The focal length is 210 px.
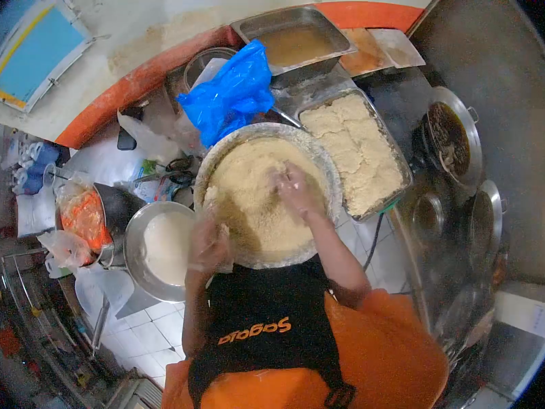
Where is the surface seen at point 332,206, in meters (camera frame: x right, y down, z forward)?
(0.145, 0.006, 0.495)

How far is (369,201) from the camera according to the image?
556 millimetres

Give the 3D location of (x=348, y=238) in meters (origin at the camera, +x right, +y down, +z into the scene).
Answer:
(0.599, 0.269, 1.565)

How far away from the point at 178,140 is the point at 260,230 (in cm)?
33.8

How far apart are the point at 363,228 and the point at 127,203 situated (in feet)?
5.046

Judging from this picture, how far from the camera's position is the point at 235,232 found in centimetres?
49.4

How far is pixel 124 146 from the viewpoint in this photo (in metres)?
0.551

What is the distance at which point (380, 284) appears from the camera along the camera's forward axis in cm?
155.0

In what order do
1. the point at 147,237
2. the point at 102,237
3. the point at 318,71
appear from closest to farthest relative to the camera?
the point at 102,237
the point at 147,237
the point at 318,71

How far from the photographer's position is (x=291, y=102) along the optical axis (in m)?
0.619

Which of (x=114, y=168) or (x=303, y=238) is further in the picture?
(x=114, y=168)

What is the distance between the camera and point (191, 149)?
1.722 ft

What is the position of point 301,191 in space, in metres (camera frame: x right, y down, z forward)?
(0.058, -0.026, 0.421)

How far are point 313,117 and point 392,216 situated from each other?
65.6 cm

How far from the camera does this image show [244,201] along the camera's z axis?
1.559 feet

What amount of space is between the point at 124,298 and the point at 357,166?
832 mm

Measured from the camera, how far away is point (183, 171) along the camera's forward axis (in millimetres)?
539

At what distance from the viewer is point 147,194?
0.549 metres

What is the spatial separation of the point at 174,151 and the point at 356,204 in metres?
0.535

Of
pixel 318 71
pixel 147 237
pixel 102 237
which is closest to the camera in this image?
pixel 102 237

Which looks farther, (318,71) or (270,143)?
(318,71)

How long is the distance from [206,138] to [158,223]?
0.934ft
